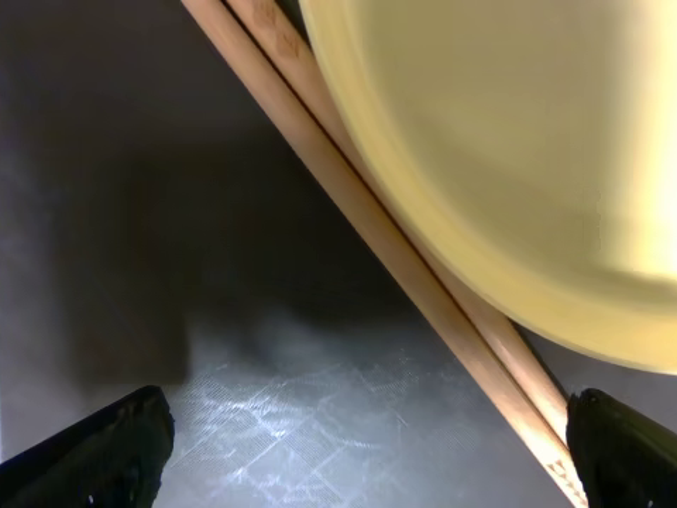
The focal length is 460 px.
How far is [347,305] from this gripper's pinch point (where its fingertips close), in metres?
0.026

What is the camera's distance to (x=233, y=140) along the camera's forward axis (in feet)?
0.330

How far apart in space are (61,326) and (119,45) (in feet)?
0.205

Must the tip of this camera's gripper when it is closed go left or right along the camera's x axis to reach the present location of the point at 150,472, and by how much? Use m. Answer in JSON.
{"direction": "left", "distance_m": 0.043}

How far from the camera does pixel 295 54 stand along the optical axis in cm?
9.7

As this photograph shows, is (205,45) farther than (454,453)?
No

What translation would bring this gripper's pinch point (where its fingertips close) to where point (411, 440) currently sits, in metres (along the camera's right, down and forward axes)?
(0.014, 0.014, 0.022)

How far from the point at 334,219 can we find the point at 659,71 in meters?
0.084

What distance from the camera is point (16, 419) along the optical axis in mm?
110

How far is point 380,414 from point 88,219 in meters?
0.082

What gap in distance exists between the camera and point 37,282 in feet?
0.343

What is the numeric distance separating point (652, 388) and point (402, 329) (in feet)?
0.236

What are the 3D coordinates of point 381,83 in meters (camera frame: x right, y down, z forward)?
(0.009, -0.037, 0.098)

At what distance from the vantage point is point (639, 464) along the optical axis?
0.227ft

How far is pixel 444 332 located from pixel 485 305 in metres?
0.012

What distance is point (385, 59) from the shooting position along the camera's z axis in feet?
0.321

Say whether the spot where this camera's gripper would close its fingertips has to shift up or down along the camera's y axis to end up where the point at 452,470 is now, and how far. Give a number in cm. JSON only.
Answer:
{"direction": "down", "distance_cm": 2.4}

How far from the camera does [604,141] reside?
0.105 m

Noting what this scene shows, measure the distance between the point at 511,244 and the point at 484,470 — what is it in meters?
0.062

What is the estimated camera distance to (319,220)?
0.345 feet

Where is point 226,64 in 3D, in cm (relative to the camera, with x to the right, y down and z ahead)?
(-2.3, -4.0, 9.8)

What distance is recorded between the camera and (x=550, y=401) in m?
0.116

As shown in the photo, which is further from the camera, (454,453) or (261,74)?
(454,453)

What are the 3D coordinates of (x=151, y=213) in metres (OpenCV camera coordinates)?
(-0.041, -0.009, 0.103)
